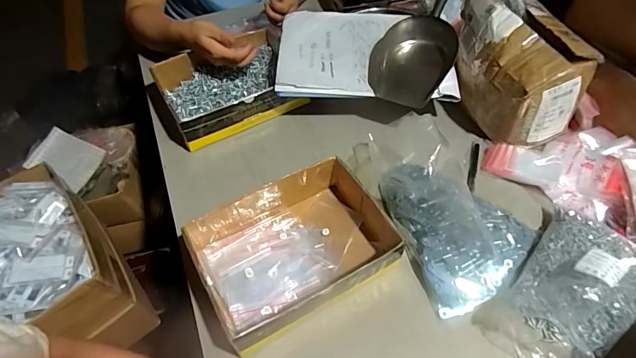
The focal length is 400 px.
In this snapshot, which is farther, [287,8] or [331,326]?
[287,8]

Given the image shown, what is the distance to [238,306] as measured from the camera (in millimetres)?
533

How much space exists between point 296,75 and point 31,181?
51.7 centimetres

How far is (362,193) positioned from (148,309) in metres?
0.500

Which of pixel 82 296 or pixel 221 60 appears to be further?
pixel 221 60

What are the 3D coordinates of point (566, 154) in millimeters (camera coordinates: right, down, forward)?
(401, -39, 652)

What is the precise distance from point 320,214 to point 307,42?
0.331 meters

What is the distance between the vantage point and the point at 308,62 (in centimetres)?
71.4

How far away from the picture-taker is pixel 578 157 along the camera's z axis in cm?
64.5

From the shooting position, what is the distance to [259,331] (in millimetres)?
469

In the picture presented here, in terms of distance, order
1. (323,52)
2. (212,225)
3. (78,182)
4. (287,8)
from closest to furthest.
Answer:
(212,225)
(323,52)
(287,8)
(78,182)

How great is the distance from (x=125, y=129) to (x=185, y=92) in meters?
0.399

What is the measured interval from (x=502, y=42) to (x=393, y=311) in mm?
433

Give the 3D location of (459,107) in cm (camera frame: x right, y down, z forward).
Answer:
(25.4, -12.8, 72.5)

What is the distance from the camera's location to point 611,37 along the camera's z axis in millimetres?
628

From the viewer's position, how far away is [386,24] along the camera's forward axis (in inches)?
29.75

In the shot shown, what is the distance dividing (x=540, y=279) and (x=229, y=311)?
40.9 centimetres

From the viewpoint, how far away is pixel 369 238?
598 mm

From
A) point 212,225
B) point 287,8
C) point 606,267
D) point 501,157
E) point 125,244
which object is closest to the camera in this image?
point 606,267

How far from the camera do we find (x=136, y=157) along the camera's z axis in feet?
3.330

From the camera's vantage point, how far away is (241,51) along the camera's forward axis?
2.309ft

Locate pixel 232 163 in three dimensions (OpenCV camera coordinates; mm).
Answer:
(-149, -27, 703)

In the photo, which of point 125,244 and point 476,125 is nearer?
point 476,125
